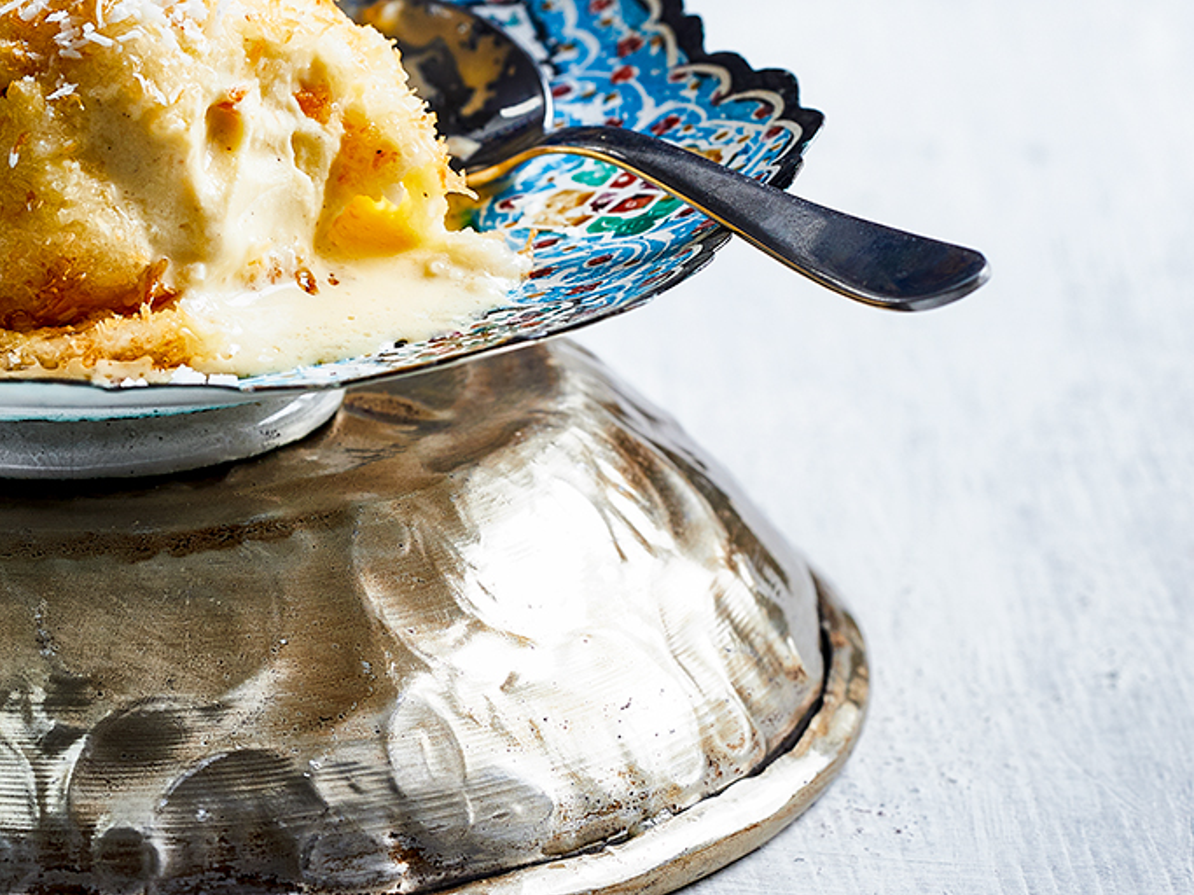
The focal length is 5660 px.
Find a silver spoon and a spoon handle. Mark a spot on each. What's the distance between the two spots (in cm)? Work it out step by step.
Silver spoon: pixel (745, 207), depth ≈ 60.7 cm
Spoon handle: pixel (785, 222), depth ≈ 60.4 cm
Offset in the image plane ≈ 0.4 cm
Depth offset = 60.7 - 60.4 = 0.3 cm
Distance = sqrt(offset in the image plane^2 + depth offset^2) = sqrt(0.4^2 + 0.3^2) = 0.5 cm
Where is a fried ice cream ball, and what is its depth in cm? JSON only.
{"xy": [109, 137], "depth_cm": 61.4}
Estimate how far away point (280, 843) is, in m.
0.60
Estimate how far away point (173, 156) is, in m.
0.61
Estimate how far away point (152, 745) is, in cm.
59.9
